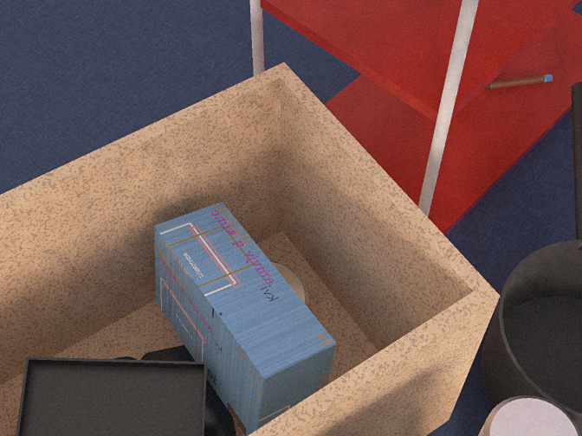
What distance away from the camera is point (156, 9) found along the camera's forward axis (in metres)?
1.04

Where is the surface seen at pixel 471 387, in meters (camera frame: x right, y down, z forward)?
(0.162, 0.152, 0.753)

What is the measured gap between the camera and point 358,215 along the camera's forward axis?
66.3cm

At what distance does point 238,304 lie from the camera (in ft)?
2.08

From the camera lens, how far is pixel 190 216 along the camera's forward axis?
2.279ft

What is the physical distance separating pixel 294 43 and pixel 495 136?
0.27 meters

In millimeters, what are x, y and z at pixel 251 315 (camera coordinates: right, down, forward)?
(-29, 72, 626)

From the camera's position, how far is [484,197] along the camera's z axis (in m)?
0.88

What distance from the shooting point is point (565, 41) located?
0.99 metres

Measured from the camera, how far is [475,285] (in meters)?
0.56

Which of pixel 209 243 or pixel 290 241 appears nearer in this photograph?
pixel 209 243

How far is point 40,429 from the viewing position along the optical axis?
2.129 feet

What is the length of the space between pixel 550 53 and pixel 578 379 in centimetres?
41.2

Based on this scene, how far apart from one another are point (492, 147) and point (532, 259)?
20.7 centimetres

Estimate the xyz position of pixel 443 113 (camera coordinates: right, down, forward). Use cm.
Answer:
(11.5, -7.8, 62.8)

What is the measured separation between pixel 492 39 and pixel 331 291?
277mm

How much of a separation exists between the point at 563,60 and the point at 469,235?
27.5 centimetres

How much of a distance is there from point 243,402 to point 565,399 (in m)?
0.30

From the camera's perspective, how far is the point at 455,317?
546mm
